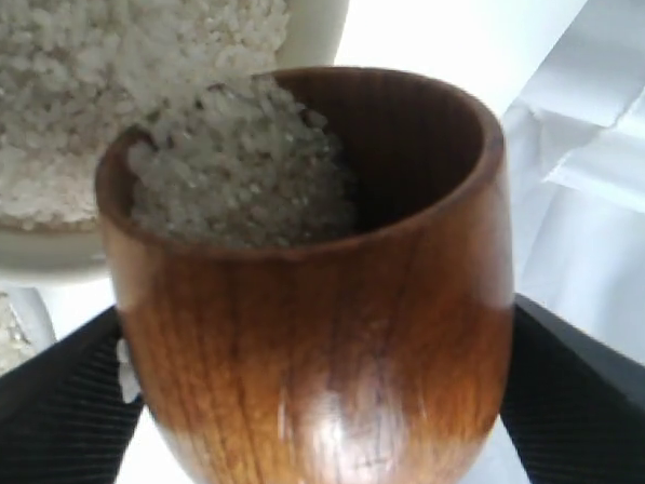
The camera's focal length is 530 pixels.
* **the cup @ column 314, row 303 z distance from camera:** 6.8 centimeters
* **depth margin pixel column 440, row 64 over pixel column 448, row 240:** 23.3 centimeters
* **pixel column 238, row 470 distance to camera:** 8.2 centimeters
* **pixel column 216, row 461 z distance from camera:** 8.3 centimeters
* **measured distance the cup @ column 314, row 303 to pixel column 216, row 461:** 3.4 centimeters
* **more distant of pixel column 61, row 370 / pixel column 363, row 111:** pixel column 363, row 111
* **pixel column 465, row 424 depth (from camera):** 8.8 centimeters
* **true distance pixel column 363, row 111 to pixel column 465, row 424:** 6.5 centimeters
